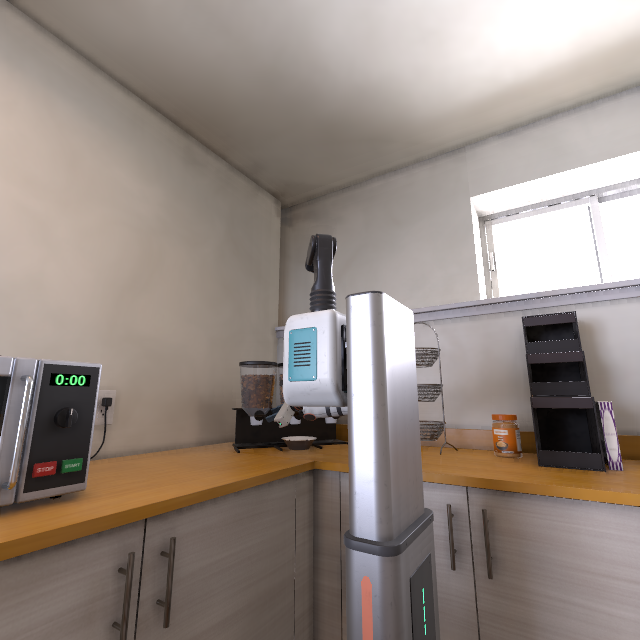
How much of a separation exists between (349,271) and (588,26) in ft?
4.537

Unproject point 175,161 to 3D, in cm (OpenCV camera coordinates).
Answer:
(-69.0, -75.7, 171.7)

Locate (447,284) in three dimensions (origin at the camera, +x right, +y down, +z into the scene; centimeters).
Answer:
(64.1, -17.9, 180.8)

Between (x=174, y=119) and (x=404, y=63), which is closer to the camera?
(x=404, y=63)

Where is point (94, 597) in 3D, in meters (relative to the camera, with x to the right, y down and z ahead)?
(-0.405, 0.498, 0.646)

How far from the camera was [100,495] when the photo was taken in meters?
0.799

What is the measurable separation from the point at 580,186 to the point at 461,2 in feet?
3.388

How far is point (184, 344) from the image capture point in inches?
64.56

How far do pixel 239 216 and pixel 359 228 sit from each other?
27.72 inches

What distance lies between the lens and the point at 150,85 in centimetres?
152.5

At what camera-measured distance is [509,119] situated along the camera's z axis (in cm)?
171.3

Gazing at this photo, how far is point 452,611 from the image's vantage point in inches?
38.10

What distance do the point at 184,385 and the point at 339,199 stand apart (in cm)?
144.0

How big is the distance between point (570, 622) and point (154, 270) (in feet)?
5.728

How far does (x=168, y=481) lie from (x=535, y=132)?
6.861 feet

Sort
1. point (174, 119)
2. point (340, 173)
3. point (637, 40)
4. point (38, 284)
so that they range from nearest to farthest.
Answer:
point (38, 284), point (637, 40), point (174, 119), point (340, 173)

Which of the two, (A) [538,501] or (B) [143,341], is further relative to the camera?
(B) [143,341]

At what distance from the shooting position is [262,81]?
1507mm

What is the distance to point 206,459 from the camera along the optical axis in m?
1.279

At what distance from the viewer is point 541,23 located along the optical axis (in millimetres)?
1276

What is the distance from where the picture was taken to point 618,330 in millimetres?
1354

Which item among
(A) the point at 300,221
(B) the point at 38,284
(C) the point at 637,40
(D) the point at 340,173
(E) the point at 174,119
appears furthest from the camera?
(A) the point at 300,221

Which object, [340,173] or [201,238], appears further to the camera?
[340,173]
